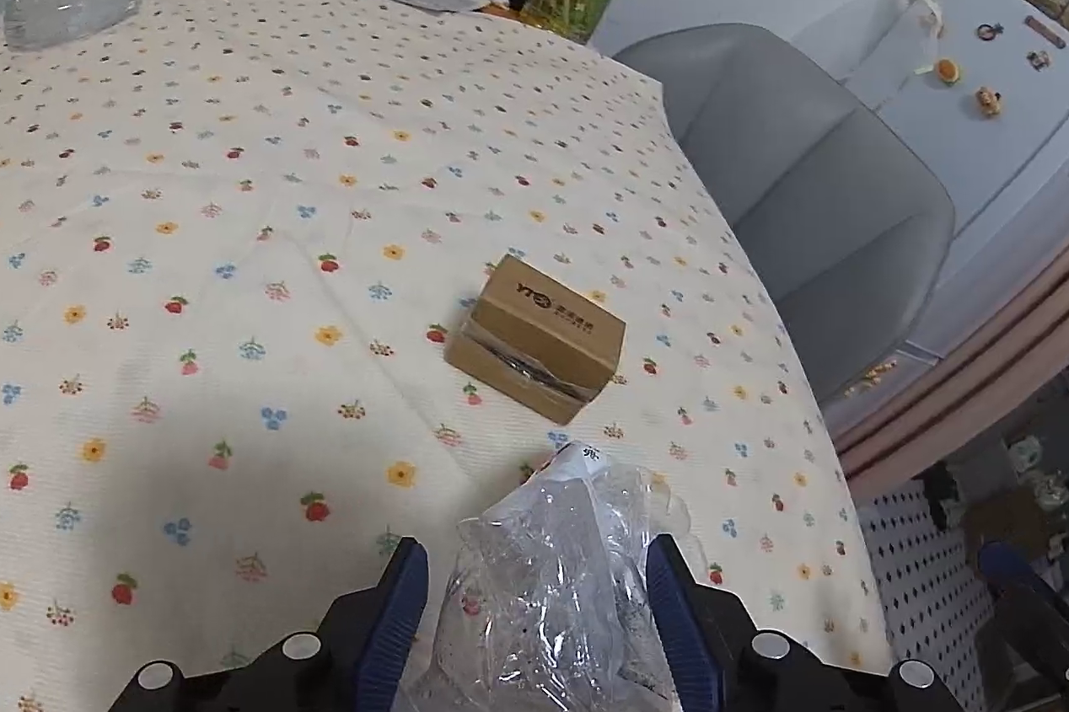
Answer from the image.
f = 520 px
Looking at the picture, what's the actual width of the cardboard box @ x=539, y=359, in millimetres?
roughly 45 mm
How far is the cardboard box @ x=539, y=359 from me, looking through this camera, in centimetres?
Maybe 15.1 cm.
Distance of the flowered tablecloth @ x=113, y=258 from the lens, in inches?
Approximately 4.9 in.
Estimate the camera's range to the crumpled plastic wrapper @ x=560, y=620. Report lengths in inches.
I'd estimate 4.5 in.
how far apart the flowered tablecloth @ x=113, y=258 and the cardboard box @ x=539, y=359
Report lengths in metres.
0.149 m or so.
